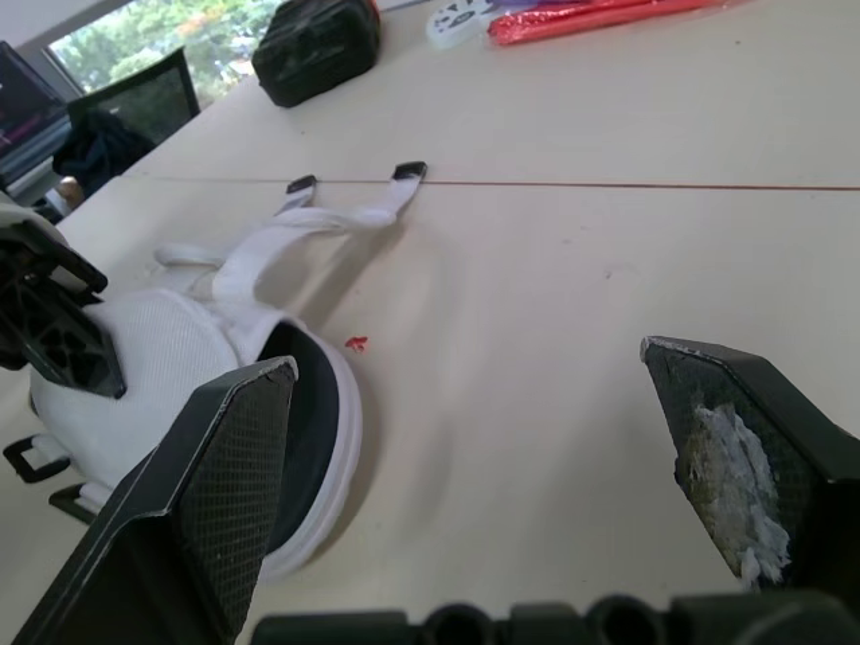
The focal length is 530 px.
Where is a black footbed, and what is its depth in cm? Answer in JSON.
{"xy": [315, 409], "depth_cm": 20.9}
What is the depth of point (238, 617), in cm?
7.2
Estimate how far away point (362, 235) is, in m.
0.308
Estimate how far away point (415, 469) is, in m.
0.188
